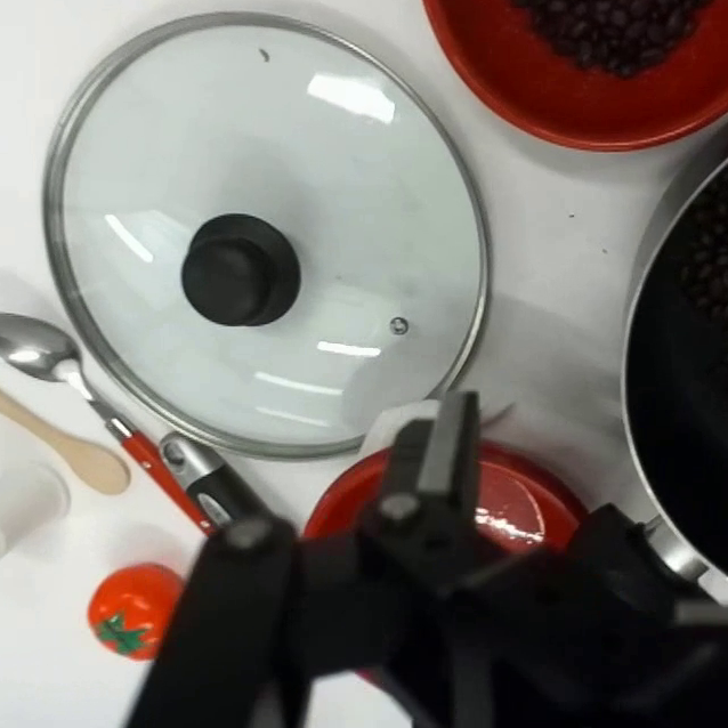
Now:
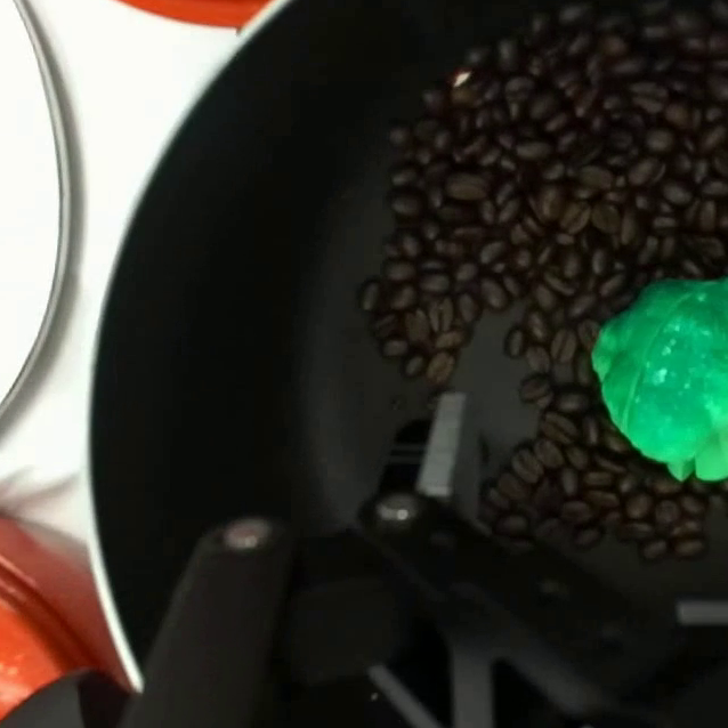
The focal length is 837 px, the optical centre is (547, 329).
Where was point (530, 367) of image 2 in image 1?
out of view
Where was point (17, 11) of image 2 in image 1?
[444, 136]
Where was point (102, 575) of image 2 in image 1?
[638, 455]
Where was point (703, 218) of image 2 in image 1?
out of view
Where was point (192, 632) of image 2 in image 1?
on the gripper
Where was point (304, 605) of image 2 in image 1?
on the gripper
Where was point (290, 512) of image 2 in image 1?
[666, 410]
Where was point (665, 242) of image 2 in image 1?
out of view
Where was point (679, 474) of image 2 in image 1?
out of view
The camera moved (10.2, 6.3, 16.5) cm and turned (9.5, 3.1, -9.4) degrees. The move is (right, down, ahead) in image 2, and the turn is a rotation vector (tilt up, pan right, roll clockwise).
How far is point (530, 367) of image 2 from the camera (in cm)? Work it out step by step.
Match in image 1: out of view, so can't triangulate
Depth by eye: about 26.9 cm
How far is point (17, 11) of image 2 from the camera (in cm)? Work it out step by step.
Match in image 1: (444, 136)
Lens distortion: small
Corrected for the turn = (444, 136) rotated by (-9.5, -3.1, 9.4) degrees = (422, 259)
Parallax in x = 422 - 17 = 405 px
Pixels from centre = 422 - 547 = -125 px
Depth = (focal length * move right - pixels from centre * move ahead) / parallax = (837 * 10.2 - (-125) * 16.5) / 405 = (8537.4 - (-2062.5)) / 405 = 10599.9 / 405 = 26.2 cm
